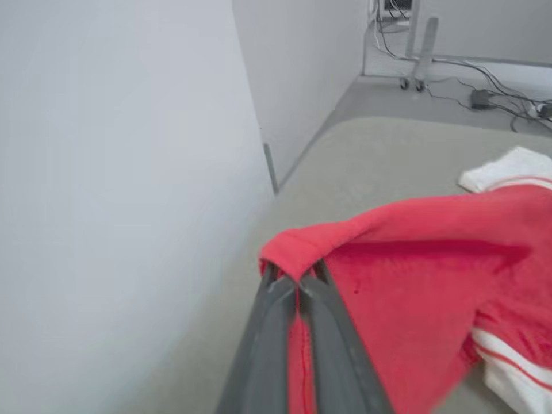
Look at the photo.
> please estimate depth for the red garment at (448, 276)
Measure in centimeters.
Its depth is about 24.3 centimeters.
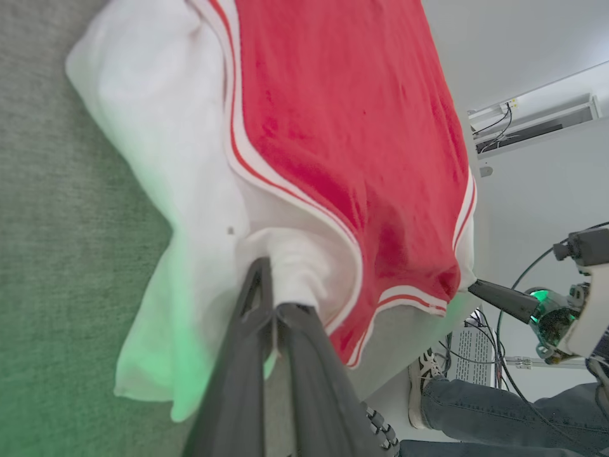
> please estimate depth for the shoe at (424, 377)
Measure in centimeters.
Its depth is about 100.8 centimeters.
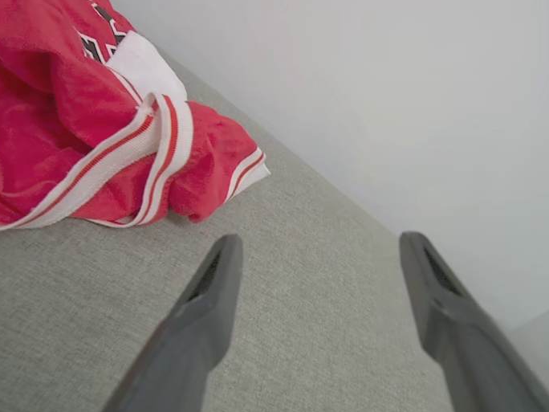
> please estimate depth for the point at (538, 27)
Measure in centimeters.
Its depth is about 46.7 centimeters.
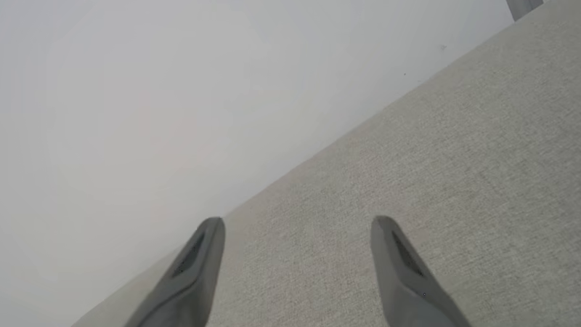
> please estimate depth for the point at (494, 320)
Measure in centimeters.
Its depth is about 18.0 centimeters.
